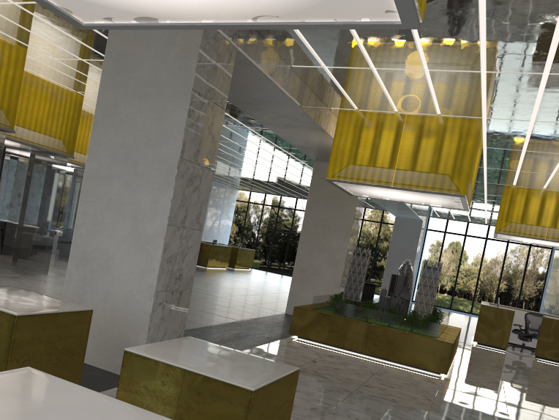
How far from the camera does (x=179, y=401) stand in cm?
552

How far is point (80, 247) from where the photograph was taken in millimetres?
9448

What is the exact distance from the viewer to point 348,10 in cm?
495

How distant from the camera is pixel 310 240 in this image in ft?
74.3

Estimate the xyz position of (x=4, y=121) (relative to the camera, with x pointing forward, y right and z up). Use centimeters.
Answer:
(1377, -633, 215)

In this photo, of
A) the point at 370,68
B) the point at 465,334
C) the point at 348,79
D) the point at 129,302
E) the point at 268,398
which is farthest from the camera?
the point at 465,334

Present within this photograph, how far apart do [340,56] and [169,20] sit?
7084 millimetres

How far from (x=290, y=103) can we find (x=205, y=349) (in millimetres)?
8465

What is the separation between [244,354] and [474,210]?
107ft

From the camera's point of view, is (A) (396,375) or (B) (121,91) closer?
(B) (121,91)

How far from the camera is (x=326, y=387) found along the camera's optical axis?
38.6 ft

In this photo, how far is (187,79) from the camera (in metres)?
9.21

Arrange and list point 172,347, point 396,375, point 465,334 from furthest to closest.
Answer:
point 465,334
point 396,375
point 172,347

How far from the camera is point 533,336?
27.0m

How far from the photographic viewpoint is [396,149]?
16.3 meters

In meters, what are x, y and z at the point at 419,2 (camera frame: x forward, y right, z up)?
(4.86, 0.92, 1.43)

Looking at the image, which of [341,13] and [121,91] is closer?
[341,13]

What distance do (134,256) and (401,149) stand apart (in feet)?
28.9

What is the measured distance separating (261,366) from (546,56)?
289 inches

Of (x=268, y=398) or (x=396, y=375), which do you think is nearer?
(x=268, y=398)

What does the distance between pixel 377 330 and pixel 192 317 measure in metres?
4.56

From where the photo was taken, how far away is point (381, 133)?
1641 cm

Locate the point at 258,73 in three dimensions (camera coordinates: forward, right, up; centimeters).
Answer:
(1193, -40, 248)
